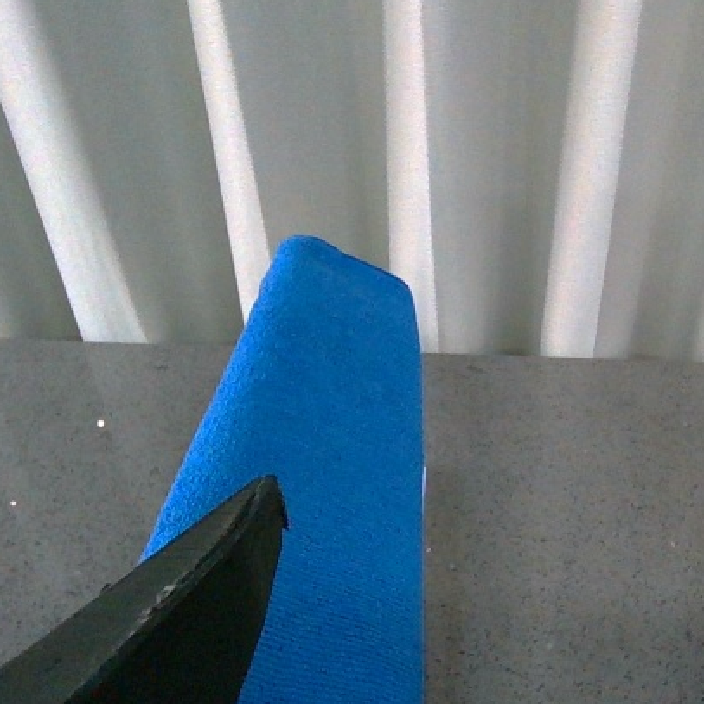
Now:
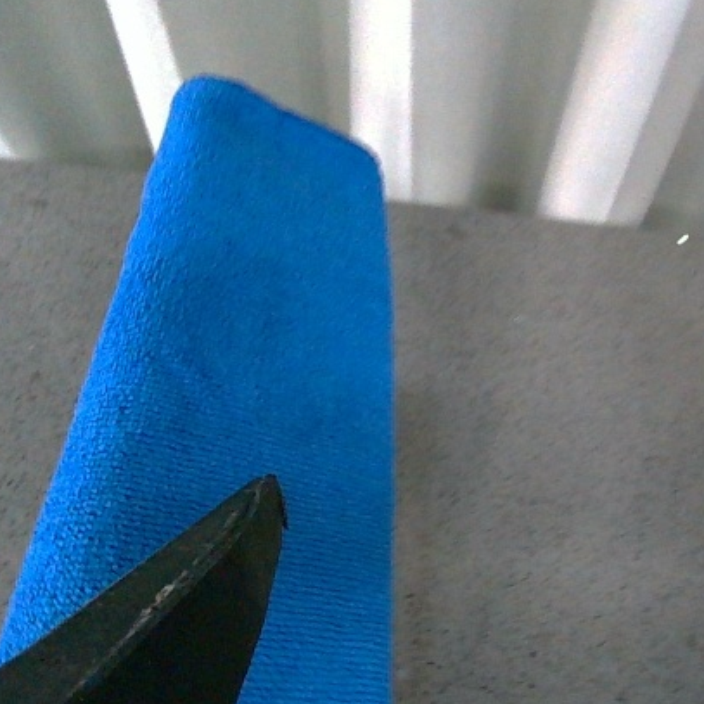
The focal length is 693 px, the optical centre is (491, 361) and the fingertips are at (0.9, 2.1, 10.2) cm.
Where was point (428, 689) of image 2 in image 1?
[460, 671]
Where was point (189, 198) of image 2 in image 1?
[282, 301]
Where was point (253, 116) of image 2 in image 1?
[326, 256]
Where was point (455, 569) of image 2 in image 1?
[481, 587]
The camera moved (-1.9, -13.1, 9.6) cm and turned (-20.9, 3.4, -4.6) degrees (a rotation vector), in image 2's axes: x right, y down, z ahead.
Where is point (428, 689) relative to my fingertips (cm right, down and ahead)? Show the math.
Same point in image 1: (460, 671)
Lens distortion: small
Without the rotation = (460, 671) rotated by (20.9, -3.4, 4.6) degrees = (410, 396)
Disparity in y = 396 - 689 = -293 px
Pixels from centre = 396 - 361 = 35 px
Depth = (focal length × move down - pixels from centre × move ahead) / disparity = (693 × (-13.1) - 35 × 9.6) / (-293) = (-9078.3 - 336) / (-293) = -9414.3 / (-293) = 32.1 cm
Right of the camera = (x - centre x) × depth / focal length = (428 - 491) × 32.1 / 693 = -2.9 cm
Down from the camera = (y - centre y) × depth / focal length = (689 - 361) × 32.1 / 693 = 15.2 cm
Offset = (right, down, depth) - fingertips = (-2.9, 15.2, 32.1) - (0.9, 2.1, 10.2) = (-3.8, 13.1, 21.9) cm
Between the fingers? no
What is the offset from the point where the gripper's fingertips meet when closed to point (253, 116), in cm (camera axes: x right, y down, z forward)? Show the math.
Same point in image 1: (326, 256)
Lens distortion: small
Without the rotation = (326, 256) rotated by (20.9, -3.4, 4.6) degrees = (276, -54)
Disparity in y = -54 - 116 = -170 px
Pixels from centre = -54 - 361 = -415 px
Depth = (focal length × move down - pixels from centre × move ahead) / disparity = (693 × (-13.1) - (-415) × 9.6) / (-170) = (-9078.3 - (-3984)) / (-170) = -5094.3 / (-170) = 30.0 cm
Right of the camera = (x - centre x) × depth / focal length = (253 - 491) × 30.0 / 693 = -10.3 cm
Down from the camera = (y - centre y) × depth / focal length = (116 - 361) × 30.0 / 693 = -10.6 cm
Offset = (right, down, depth) - fingertips = (-10.3, -10.6, 30.0) - (0.9, 2.1, 10.2) = (-11.2, -12.7, 19.8) cm
Between the fingers? no
